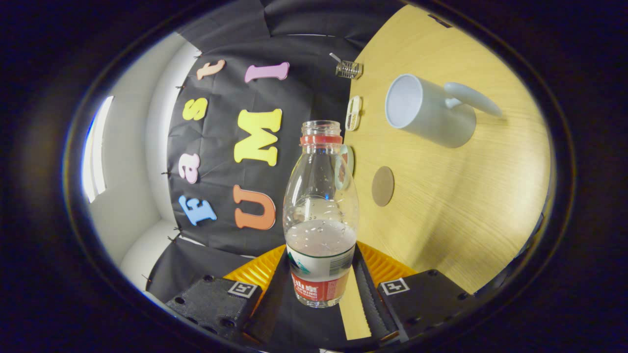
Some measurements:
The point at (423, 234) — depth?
Around 17.9 centimeters
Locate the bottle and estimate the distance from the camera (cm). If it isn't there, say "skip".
(321, 215), 9.7 centimeters
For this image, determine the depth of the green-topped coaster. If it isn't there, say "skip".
skip
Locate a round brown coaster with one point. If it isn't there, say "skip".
(382, 186)
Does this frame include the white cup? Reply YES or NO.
YES
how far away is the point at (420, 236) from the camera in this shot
Around 18.5 centimeters
